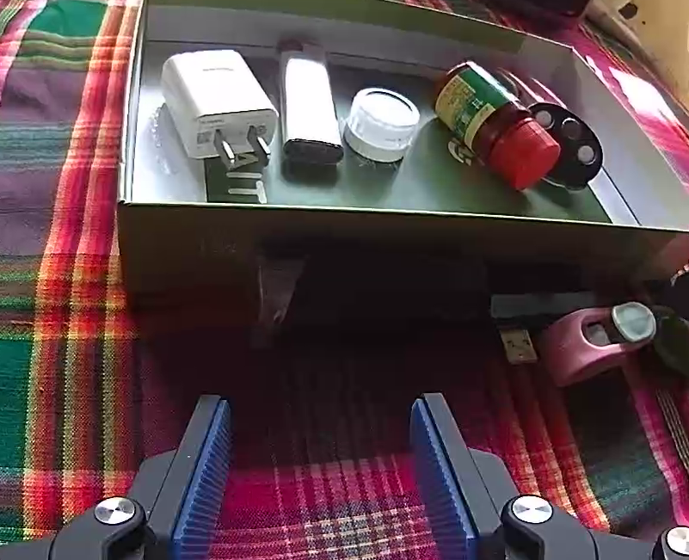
Assess if pixel (569, 308) is at a larger distance from the camera than pixel (593, 198).
Answer:
no
Roughly how far is pixel (569, 308) from pixel (593, 198) in the actual scene, in inches? Digits only.
Answer:
3.4
camera to pixel (345, 39) distance pls
(Unit: inches) Digits only.
Answer:
9.6
Where along the depth axis is pixel (553, 39), counting from the camera, in inches? Digits only.
Answer:
15.6
camera to pixel (107, 403) distance pls
(Unit: inches) Digits only.
Answer:
4.8
Find the distance between pixel (553, 39) and pixel (670, 159). (Unit: inches) Digits only.
Answer:
6.0
For pixel (670, 159) and pixel (287, 369), how much farther from the camera is the first, in inches? Digits only.
Answer:
6.9
